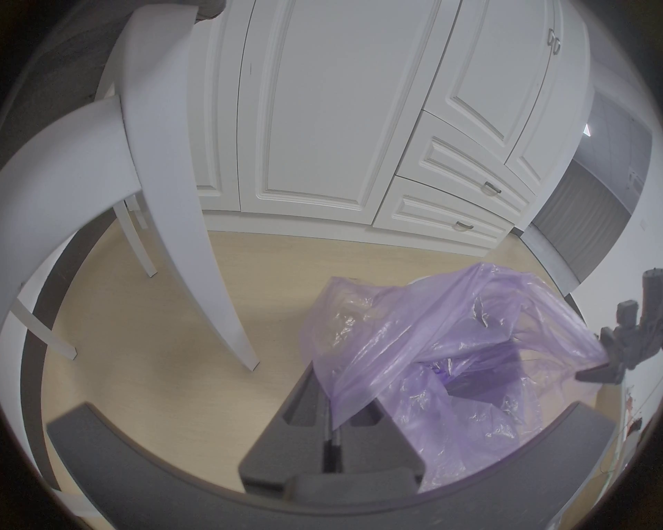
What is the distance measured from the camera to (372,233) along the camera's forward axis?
0.607 m

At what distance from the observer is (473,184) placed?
0.465 metres

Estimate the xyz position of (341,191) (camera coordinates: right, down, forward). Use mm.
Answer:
(29, -201, 467)

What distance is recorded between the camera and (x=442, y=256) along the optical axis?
28.25 inches

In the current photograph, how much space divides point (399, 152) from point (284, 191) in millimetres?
318

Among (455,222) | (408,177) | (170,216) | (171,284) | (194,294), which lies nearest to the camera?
(170,216)

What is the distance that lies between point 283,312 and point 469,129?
26.93 inches

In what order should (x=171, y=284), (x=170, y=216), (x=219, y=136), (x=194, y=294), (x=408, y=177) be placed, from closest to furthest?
1. (x=170, y=216)
2. (x=194, y=294)
3. (x=219, y=136)
4. (x=171, y=284)
5. (x=408, y=177)

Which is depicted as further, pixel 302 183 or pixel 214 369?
pixel 302 183

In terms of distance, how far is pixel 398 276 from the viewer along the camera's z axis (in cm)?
56.3

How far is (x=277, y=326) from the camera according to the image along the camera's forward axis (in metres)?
0.364

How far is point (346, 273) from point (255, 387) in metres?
0.369

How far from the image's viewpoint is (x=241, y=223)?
501 mm

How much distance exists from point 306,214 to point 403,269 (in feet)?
1.220

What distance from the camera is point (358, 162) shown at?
40.6 centimetres

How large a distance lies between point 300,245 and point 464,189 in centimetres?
58.0

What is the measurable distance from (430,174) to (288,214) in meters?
0.429

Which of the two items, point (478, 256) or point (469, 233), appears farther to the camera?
point (478, 256)

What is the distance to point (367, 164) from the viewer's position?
413mm

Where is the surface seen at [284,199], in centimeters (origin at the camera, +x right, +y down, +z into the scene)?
(-12.8, -17.7, 46.2)

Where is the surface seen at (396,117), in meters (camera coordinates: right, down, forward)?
(0.150, -0.340, 0.326)

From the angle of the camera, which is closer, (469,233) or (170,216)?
(170,216)

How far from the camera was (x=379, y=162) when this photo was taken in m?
0.412
